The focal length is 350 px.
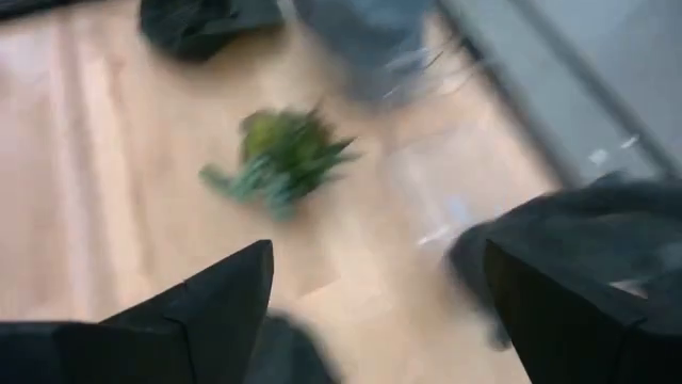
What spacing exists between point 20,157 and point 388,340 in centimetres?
51.5

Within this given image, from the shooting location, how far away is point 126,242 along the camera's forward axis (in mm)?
399

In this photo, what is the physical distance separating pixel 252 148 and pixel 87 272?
237 mm

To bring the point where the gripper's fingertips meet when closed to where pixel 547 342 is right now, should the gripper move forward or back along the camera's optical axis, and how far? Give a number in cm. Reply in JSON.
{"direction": "back", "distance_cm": 3.3}

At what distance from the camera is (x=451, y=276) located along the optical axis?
38.6 centimetres

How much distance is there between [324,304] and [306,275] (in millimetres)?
37

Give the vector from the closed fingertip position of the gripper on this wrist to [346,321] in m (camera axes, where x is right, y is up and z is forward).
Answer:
(-0.006, -0.118, 0.258)

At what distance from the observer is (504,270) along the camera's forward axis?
0.091 m

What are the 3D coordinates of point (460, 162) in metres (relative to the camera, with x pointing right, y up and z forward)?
(0.154, 0.040, 0.445)

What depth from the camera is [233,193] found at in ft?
1.352

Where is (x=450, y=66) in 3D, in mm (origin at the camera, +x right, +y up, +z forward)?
(160, 189, 508)

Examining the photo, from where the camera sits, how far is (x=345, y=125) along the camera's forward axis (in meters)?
0.465

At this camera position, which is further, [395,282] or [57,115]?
[57,115]

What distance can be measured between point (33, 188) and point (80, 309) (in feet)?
0.578

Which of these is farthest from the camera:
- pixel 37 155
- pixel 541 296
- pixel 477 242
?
pixel 37 155

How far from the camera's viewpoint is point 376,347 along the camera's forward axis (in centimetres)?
35.8

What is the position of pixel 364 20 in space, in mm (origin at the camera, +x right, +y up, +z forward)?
(25, 189, 374)

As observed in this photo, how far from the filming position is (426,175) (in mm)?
437

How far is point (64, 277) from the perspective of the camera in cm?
38.2

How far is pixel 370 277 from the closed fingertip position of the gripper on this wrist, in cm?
28.7

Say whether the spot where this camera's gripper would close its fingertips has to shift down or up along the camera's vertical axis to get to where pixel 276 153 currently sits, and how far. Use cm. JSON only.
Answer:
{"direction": "up", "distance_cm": 5.9}

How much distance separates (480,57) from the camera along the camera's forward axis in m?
0.502

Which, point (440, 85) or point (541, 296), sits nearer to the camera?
point (541, 296)

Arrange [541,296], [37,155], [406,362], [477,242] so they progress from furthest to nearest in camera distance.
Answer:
[37,155] → [406,362] → [477,242] → [541,296]

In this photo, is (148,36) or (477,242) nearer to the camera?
(477,242)

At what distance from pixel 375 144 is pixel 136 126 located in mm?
324

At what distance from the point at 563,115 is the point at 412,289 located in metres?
0.346
